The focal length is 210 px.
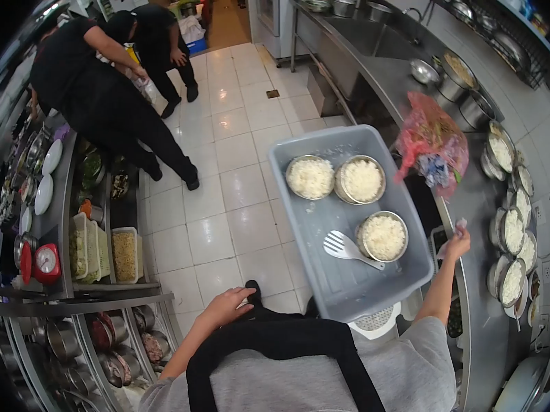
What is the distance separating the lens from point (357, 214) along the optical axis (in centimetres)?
77.6

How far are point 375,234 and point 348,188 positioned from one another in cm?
18.3

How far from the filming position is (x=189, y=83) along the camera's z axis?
1.615m

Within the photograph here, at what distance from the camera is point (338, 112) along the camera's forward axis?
1.479 meters

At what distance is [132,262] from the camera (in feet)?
3.511

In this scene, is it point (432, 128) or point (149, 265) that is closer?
point (432, 128)

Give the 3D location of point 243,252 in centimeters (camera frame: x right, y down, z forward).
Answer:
(-19.6, 29.0, 129.8)

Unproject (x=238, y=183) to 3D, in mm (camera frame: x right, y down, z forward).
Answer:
(-244, -154, 1410)

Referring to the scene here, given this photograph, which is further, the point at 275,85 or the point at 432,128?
the point at 275,85

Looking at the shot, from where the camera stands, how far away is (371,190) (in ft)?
2.245

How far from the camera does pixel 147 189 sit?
1406 millimetres

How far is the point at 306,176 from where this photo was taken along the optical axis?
718 millimetres

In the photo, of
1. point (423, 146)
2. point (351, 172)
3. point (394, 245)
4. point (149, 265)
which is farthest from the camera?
point (149, 265)

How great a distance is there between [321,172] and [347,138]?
177 mm

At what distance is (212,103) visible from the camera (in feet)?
5.412

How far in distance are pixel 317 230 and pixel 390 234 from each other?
262 mm

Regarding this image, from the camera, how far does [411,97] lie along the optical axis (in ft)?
1.962

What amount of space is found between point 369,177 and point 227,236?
3.111ft

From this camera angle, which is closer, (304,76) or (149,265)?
(149,265)

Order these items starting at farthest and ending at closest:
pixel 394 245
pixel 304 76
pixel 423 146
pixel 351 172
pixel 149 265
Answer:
pixel 304 76, pixel 149 265, pixel 351 172, pixel 394 245, pixel 423 146

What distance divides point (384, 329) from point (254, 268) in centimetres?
82.9

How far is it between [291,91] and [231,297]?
69.56 inches

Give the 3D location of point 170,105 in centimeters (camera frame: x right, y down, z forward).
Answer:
(-94.5, -90.7, 158.3)
